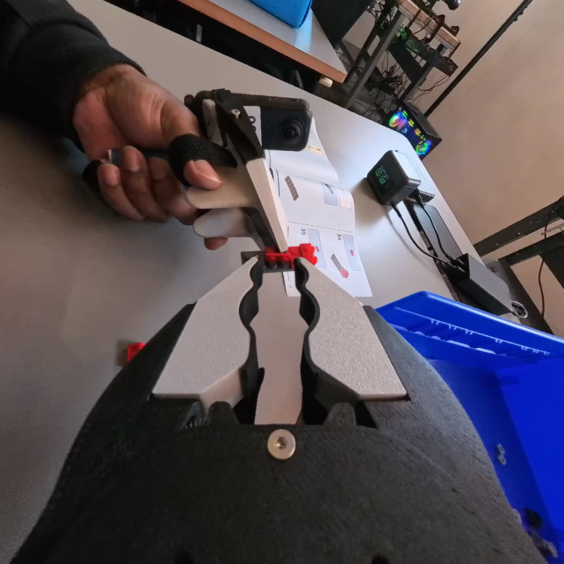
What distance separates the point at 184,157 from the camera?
15.3cm

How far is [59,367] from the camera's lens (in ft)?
0.508

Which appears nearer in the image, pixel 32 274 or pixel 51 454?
pixel 51 454

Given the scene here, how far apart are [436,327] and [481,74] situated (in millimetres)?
3254

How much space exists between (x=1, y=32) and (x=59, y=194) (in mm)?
109

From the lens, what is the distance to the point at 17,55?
176mm

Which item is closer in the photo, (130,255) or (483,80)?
(130,255)

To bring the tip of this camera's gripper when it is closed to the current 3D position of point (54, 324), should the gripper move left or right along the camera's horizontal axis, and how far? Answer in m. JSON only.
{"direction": "left", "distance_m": 0.156}

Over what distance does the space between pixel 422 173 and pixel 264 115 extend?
1.705 feet

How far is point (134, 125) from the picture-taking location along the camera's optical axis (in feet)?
0.585

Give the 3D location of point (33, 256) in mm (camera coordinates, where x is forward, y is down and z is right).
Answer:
(176, -19, -185)

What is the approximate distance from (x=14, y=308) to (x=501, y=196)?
9.563ft

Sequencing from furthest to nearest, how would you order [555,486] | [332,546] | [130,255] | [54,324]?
[555,486]
[130,255]
[54,324]
[332,546]

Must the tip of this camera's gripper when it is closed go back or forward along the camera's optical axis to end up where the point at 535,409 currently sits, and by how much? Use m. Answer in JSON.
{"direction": "forward", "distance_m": 0.142}

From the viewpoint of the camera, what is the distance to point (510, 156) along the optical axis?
2.009m

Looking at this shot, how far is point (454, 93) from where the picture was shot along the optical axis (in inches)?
93.76

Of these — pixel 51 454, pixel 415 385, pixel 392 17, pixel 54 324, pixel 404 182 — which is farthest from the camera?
pixel 392 17

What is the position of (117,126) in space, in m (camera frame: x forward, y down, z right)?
(0.185, -0.122, -0.129)

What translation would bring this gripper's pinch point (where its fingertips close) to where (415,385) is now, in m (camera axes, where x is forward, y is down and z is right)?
(-0.085, 0.044, 0.039)

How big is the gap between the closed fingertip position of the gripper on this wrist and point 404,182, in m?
0.346

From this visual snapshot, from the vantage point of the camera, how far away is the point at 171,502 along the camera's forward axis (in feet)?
0.139

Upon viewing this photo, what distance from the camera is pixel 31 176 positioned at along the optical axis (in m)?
0.201

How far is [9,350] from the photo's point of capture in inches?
5.86

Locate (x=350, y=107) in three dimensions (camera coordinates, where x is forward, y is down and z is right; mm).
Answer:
(2454, -1805, 711)

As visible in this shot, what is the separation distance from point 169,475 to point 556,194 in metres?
2.789

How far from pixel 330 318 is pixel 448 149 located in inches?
126.30

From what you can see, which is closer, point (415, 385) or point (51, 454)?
point (415, 385)
